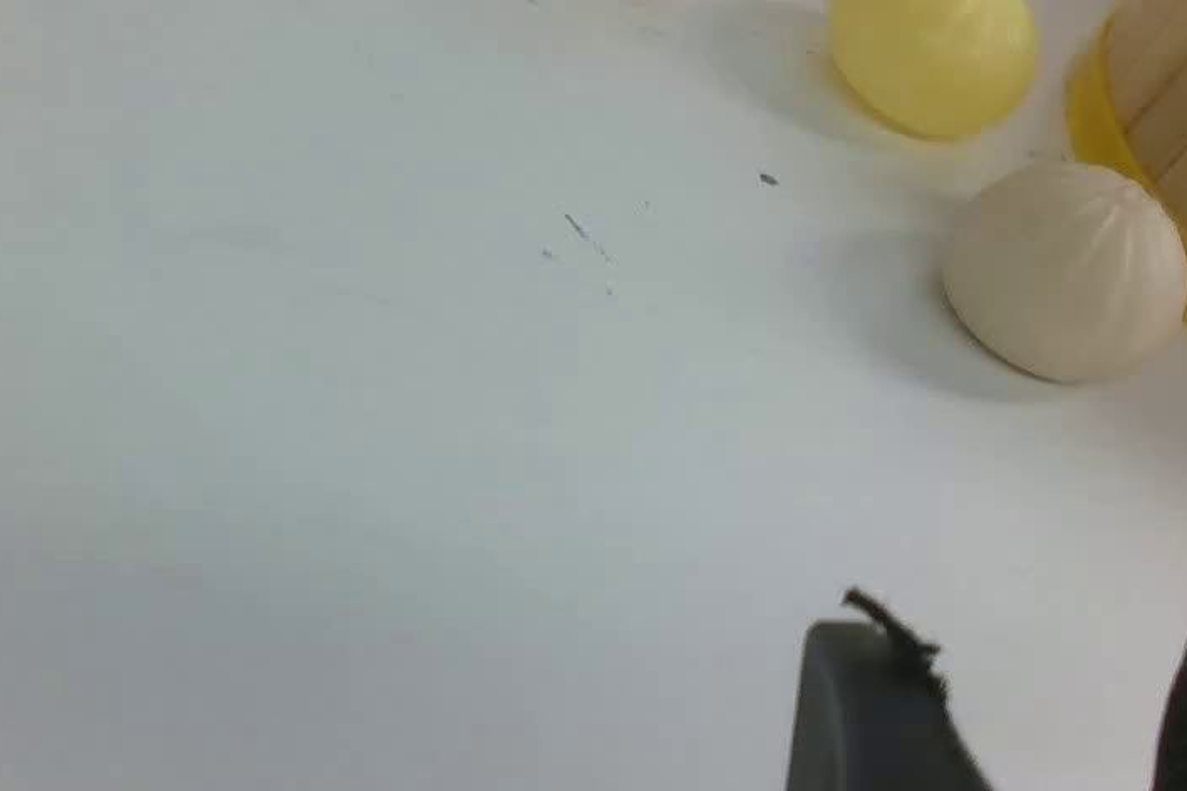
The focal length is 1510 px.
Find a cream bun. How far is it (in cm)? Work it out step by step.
Location: (1067, 272)
Endpoints: (996, 181), (1137, 365)
Apparent span = sqrt((1137 - 996)^2 + (365 - 181)^2) = 232 px
Real span ≈ 4.9 cm
Depth = focal length * real span / apparent span = 1510 * 4.9 / 232 = 31.9 cm
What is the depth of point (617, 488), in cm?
27.0
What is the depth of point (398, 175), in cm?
30.7
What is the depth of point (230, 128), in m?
0.30
